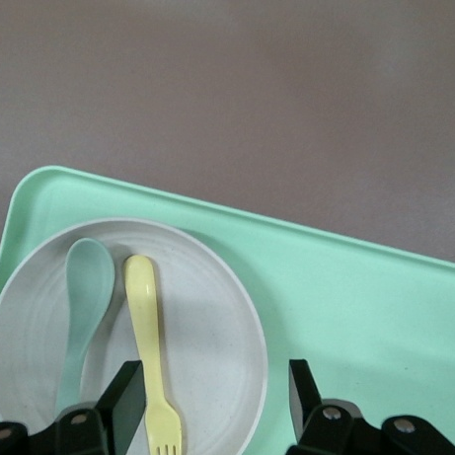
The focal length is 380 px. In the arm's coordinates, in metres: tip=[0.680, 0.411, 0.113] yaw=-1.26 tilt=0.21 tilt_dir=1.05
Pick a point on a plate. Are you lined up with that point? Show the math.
Plate: pixel (213, 350)
Where the gripper would land: (244, 330)
Gap right in the picture ≈ -0.024 m
Gap up in the picture ≈ -0.016 m
Picture right, in the arm's axes = (cos(yaw), sin(yaw)) = (cos(-1.26), sin(-1.26)) = (0.306, -0.952)
Picture up, in the arm's axes = (-sin(yaw), cos(yaw)) = (0.952, 0.306)
Move = gap right × picture right + gap up × picture up = -0.024 × (0.306, -0.952) + (-0.016) × (0.952, 0.306) = (-0.023, 0.018) m
New position = tip + move = (0.680, 0.411) + (-0.023, 0.018) = (0.657, 0.429) m
Length of the move = √((-0.023)² + 0.018²) = 0.029 m
Lined up (within 0.02 m)? 0.029 ≥ 0.02, so no
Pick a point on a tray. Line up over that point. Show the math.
Tray: pixel (402, 333)
Where the gripper would land: (244, 330)
Gap right in the picture ≈ 0.106 m
Gap up in the picture ≈ -0.004 m
Picture right, in the arm's axes = (cos(yaw), sin(yaw)) = (cos(-1.26), sin(-1.26)) = (0.306, -0.952)
Picture up, in the arm's axes = (-sin(yaw), cos(yaw)) = (0.952, 0.306)
Move = gap right × picture right + gap up × picture up = 0.106 × (0.306, -0.952) + (-0.004) × (0.952, 0.306) = (0.029, -0.102) m
New position = tip + move = (0.680, 0.411) + (0.029, -0.102) = (0.709, 0.309) m
Length of the move = √(0.029² + (-0.102)²) = 0.106 m
Lined up before moving (within 0.02 m)? 0.106 ≥ 0.02, so no
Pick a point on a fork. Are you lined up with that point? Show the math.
Fork: pixel (163, 421)
Where the gripper would land: (244, 330)
Gap right in the picture ≈ -0.059 m
Gap up in the picture ≈ -0.065 m
Picture right, in the arm's axes = (cos(yaw), sin(yaw)) = (cos(-1.26), sin(-1.26)) = (0.306, -0.952)
Picture up, in the arm's axes = (-sin(yaw), cos(yaw)) = (0.952, 0.306)
Move = gap right × picture right + gap up × picture up = -0.059 × (0.306, -0.952) + (-0.065) × (0.952, 0.306) = (-0.080, 0.036) m
New position = tip + move = (0.680, 0.411) + (-0.080, 0.036) = (0.600, 0.447) m
Length of the move = √((-0.080)² + 0.036²) = 0.088 m
Lined up (within 0.02 m)? 0.088 ≥ 0.02, so no
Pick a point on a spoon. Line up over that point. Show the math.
Spoon: pixel (91, 273)
Where the gripper would land: (244, 330)
Gap right in the picture ≈ -0.110 m
Gap up in the picture ≈ 0.040 m
Picture right, in the arm's axes = (cos(yaw), sin(yaw)) = (cos(-1.26), sin(-1.26)) = (0.306, -0.952)
Picture up, in the arm's axes = (-sin(yaw), cos(yaw)) = (0.952, 0.306)
Move = gap right × picture right + gap up × picture up = -0.110 × (0.306, -0.952) + 0.040 × (0.952, 0.306) = (0.004, 0.117) m
New position = tip + move = (0.680, 0.411) + (0.004, 0.117) = (0.684, 0.528) m
Length of the move = √(0.004² + 0.117²) = 0.117 m
Lined up before moving (within 0.02 m)? 0.117 ≥ 0.02, so no
